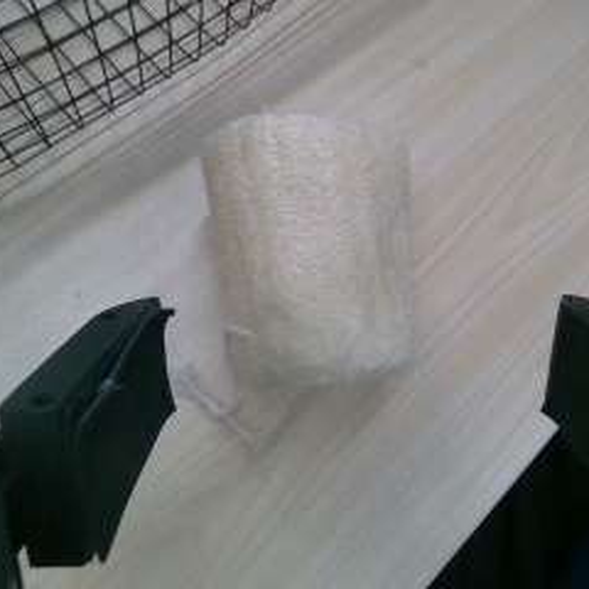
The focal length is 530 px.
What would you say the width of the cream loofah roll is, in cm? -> 5.6cm
